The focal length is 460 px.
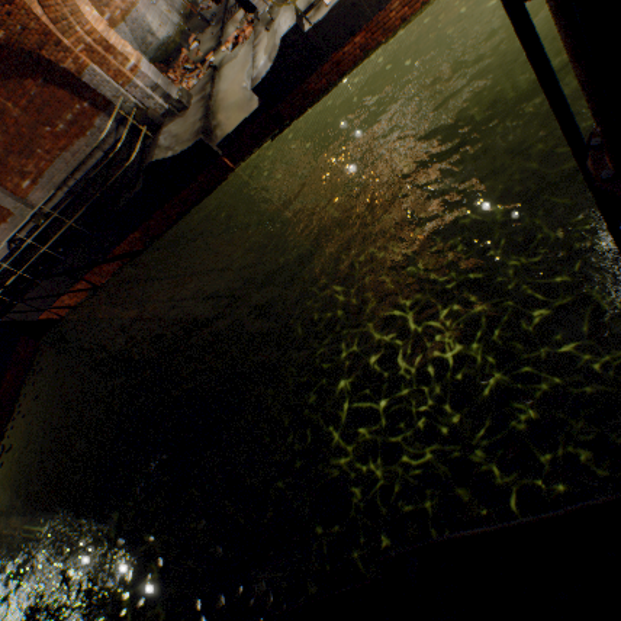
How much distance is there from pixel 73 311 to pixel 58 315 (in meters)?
0.59

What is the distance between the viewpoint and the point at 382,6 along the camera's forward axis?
8.89m

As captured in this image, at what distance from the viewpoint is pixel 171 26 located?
16.4 m

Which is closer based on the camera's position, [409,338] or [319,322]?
[409,338]

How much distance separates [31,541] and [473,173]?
16.5 metres

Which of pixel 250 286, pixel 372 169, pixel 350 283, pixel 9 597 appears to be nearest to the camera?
pixel 372 169

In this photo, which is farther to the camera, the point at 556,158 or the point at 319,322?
the point at 319,322

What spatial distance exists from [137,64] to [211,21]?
23.7 feet

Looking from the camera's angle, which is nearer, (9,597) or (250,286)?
(250,286)

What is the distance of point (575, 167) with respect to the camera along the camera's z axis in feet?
30.6

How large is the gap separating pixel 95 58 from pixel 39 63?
52.6 inches

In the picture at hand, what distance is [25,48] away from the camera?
11.1 m

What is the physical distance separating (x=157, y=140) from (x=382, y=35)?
20.1 feet

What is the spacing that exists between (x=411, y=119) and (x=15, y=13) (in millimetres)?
8908

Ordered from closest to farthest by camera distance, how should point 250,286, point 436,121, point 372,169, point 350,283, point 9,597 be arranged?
point 436,121, point 372,169, point 350,283, point 250,286, point 9,597

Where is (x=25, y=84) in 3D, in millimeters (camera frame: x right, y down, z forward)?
(-6988, -5643, 12057)

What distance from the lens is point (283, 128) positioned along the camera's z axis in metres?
10.8

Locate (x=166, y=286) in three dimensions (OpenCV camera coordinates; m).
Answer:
(-4.23, -0.76, 14.49)

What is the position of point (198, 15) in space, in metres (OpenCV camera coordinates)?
(-3.91, -10.58, 16.56)

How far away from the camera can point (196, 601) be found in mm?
5699

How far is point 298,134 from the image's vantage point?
11150 millimetres

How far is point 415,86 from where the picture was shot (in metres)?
10.2

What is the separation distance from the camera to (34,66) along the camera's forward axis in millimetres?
11726
